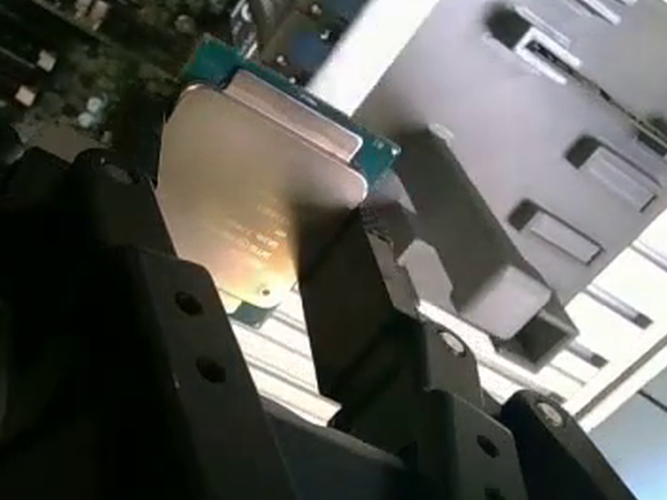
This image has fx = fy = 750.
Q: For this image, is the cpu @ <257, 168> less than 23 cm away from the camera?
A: yes
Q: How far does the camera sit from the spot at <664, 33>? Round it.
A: Approximately 0.41 m.
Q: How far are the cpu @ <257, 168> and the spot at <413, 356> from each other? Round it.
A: It comes to 0.05 m.
